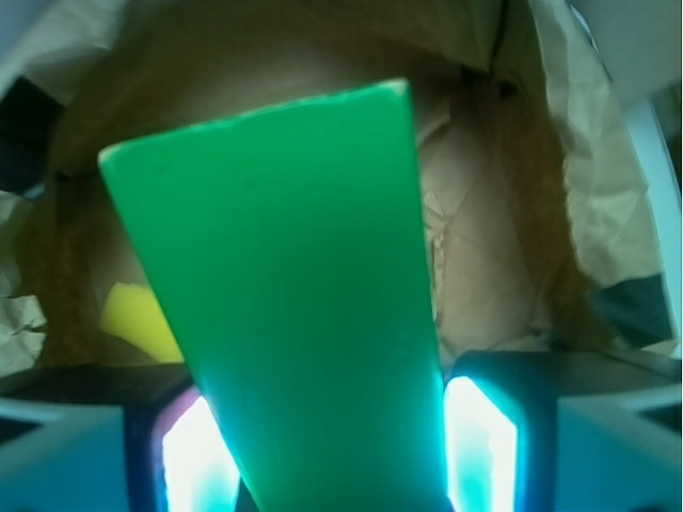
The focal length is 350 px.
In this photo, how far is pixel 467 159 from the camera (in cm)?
19.4

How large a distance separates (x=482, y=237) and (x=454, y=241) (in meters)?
0.016

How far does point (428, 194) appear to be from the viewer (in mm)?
194

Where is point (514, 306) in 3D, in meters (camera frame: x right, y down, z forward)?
(0.106, 0.025, 0.192)

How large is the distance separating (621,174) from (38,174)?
19.1 centimetres

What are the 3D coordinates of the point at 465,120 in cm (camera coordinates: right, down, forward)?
(7.9, -7.9, 19.2)

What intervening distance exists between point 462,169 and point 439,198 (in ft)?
0.070

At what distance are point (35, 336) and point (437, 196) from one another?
0.188m

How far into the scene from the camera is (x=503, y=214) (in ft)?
0.632

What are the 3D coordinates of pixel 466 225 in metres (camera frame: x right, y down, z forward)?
(0.079, -0.020, 0.194)

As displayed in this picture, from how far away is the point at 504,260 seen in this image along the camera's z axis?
193 millimetres

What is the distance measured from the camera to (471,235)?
19.4 cm

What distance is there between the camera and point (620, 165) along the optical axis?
107 millimetres

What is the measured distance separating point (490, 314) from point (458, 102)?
119mm

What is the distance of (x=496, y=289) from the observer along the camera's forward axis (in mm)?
193

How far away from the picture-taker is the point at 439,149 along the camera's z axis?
19.4 cm

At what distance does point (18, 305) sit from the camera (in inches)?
4.16

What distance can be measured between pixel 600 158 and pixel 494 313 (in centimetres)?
10.4
